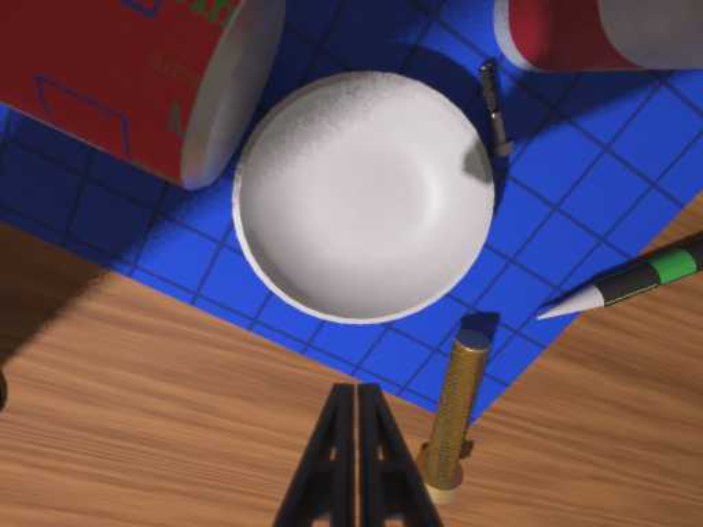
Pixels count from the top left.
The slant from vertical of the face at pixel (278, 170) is 52°.
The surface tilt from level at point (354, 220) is 0°.
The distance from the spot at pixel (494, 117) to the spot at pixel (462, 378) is 13.2 cm.
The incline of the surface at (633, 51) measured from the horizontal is 90°.
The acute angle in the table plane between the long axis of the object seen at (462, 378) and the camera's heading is 9°.
